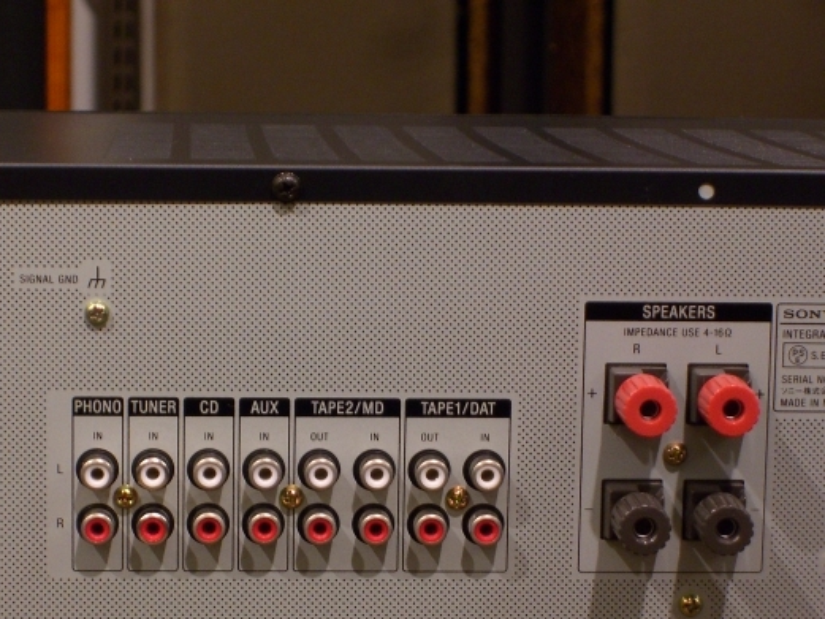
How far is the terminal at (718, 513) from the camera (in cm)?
84.1
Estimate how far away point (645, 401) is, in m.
0.83
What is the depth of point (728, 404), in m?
0.83
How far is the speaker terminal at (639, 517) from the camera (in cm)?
84.0
